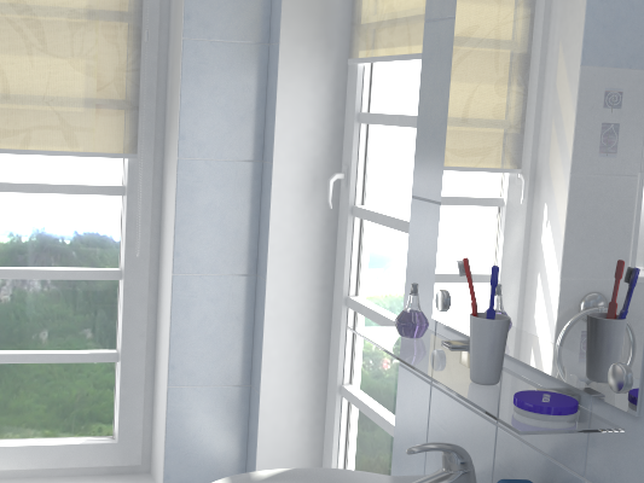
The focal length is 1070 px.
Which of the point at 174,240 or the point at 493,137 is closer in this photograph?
the point at 493,137

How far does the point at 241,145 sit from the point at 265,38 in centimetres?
31

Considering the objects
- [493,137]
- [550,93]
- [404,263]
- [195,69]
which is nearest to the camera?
[550,93]

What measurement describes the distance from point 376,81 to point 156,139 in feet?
2.42

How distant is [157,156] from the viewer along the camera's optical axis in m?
3.20

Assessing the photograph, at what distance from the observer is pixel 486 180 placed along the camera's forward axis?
1.80 meters

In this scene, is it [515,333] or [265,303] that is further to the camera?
[265,303]

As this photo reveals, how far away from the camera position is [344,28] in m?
3.01

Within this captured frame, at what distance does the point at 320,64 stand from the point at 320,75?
3cm

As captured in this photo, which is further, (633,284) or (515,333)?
(515,333)

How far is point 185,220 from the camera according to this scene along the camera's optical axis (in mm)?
3040

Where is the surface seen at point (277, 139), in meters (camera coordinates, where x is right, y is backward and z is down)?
(-0.13, -2.99, -0.29)

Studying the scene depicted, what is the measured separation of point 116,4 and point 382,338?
1640 millimetres

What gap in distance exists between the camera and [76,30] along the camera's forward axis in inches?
120

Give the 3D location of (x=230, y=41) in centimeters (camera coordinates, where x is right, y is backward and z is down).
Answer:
(-26, -301, -56)

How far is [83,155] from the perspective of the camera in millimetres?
3089

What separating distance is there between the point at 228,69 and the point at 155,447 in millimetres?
1166

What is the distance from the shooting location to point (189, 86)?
299 cm

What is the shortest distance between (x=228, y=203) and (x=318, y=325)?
438mm

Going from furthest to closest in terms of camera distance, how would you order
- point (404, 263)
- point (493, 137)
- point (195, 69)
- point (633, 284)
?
point (195, 69) → point (404, 263) → point (493, 137) → point (633, 284)

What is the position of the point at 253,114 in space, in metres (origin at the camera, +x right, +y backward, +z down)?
(-0.20, -3.06, -0.36)

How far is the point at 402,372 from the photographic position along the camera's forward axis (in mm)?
2118

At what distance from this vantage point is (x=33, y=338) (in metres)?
3.15
